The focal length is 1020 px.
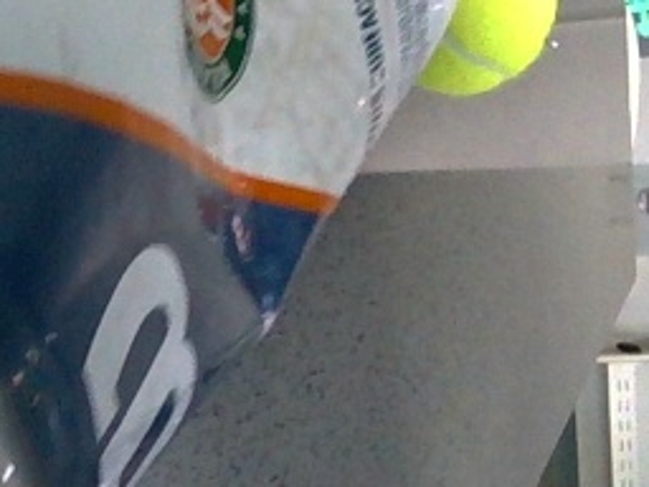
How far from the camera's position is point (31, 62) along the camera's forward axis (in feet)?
0.34

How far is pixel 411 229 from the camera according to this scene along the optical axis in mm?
423

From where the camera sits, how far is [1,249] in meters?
0.10

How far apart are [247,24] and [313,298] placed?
184mm

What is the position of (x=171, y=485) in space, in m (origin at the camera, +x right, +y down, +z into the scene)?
(-0.038, 0.060, 0.250)

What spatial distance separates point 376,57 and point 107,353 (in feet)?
0.34

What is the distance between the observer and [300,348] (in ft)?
1.05

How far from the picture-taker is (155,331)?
122mm

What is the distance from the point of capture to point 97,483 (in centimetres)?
10.8

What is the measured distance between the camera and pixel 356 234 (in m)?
0.36

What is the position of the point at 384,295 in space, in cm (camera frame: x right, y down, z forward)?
(2.2, 2.0, 39.3)

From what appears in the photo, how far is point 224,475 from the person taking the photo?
0.28 m

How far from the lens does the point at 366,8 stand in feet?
0.63

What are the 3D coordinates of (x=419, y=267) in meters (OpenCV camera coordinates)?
(0.040, 0.010, 0.434)
